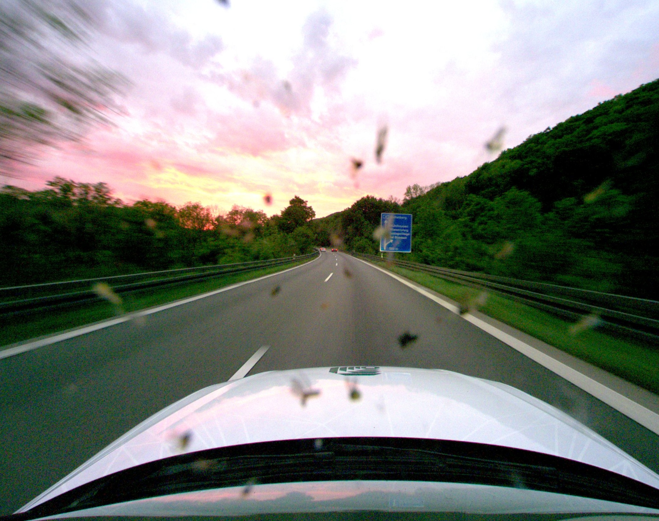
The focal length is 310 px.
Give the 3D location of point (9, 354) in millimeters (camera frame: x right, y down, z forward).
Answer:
(-4922, 1418, 5198)

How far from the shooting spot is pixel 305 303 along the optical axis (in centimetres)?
943

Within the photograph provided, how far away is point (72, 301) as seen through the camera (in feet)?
23.9

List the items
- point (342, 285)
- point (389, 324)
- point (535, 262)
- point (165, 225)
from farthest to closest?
point (165, 225), point (535, 262), point (342, 285), point (389, 324)

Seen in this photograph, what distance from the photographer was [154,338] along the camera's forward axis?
585cm

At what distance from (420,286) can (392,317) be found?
6.90 m

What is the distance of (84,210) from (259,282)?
81729mm

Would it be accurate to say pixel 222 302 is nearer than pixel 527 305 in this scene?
No

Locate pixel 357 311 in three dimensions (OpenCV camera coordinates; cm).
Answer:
(74, 127, 795)

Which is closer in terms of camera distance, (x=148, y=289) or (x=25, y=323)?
(x=25, y=323)

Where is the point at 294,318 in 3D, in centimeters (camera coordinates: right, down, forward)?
(-79, 132, 734)

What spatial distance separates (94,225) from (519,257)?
296ft

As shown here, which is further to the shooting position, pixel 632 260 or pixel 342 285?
pixel 342 285

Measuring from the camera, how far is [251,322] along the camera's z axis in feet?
22.6

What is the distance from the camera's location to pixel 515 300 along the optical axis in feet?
23.3

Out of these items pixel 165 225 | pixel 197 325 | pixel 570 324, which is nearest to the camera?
pixel 570 324

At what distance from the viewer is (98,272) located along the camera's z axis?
15.6 meters

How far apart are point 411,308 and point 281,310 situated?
347cm

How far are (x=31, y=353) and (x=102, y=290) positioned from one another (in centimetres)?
306

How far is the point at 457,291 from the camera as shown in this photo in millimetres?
9848

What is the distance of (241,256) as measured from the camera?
119ft

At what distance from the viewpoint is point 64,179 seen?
7461 cm

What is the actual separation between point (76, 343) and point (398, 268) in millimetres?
18841
